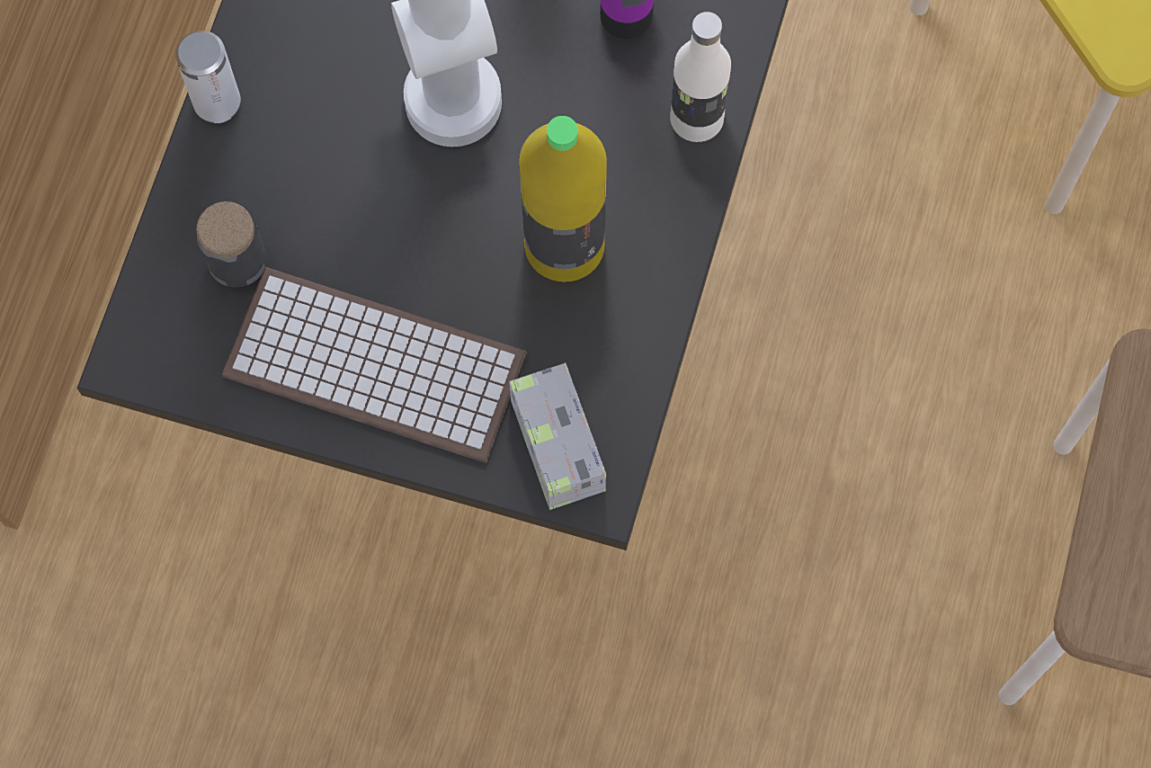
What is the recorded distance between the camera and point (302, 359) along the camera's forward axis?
2583 millimetres

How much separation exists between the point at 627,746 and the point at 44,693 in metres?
0.826

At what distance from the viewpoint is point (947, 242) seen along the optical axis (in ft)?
11.815

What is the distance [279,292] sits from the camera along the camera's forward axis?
260.9 cm

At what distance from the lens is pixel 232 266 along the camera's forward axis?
2559mm

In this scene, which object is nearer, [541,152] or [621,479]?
[541,152]

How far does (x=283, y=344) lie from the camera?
258.8 centimetres

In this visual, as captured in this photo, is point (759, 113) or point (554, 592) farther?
point (759, 113)

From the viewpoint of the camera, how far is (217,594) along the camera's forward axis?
3.442 m

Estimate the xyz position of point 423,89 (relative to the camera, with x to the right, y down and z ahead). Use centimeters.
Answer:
(-16.7, -32.4, 264.2)

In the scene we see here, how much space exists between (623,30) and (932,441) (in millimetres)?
1053

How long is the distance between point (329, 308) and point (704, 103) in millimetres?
461

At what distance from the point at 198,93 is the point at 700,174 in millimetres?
556

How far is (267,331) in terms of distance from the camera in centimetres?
259.3

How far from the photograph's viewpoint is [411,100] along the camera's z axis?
2655mm

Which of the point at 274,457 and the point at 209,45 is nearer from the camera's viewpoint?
the point at 209,45

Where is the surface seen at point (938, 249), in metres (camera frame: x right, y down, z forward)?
(0.543, -0.201, 3.598)
